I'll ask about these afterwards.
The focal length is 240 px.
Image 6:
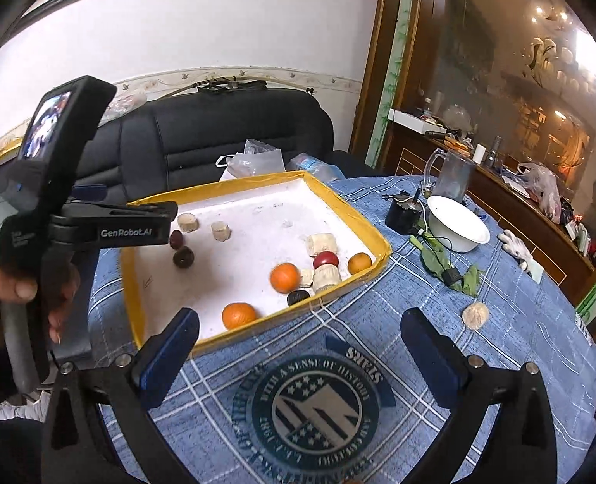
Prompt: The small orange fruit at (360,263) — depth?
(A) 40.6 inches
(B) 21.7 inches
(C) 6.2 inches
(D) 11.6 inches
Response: D

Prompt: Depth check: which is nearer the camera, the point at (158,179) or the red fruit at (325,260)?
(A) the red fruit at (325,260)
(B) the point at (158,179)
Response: A

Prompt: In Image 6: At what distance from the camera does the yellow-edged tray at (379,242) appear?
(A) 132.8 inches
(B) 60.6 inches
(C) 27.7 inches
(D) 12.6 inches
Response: D

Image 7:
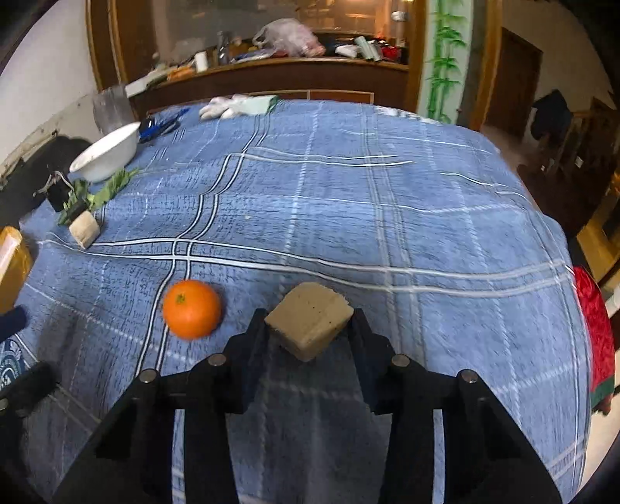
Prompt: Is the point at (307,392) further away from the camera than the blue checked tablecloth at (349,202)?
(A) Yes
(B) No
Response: B

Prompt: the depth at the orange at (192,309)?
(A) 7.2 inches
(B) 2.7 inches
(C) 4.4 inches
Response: C

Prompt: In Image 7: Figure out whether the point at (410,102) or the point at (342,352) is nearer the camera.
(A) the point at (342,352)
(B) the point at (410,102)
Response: A

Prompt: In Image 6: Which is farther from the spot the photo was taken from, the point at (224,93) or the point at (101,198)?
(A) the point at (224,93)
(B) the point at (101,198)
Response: A

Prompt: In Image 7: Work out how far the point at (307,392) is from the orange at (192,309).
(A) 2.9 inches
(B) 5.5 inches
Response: A

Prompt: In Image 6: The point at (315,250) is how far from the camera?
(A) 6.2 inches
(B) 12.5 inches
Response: B

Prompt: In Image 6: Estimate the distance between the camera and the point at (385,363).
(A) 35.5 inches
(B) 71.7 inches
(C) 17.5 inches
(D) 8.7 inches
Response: D

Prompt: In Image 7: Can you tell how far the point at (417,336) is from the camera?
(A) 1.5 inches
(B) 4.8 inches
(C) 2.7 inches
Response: B

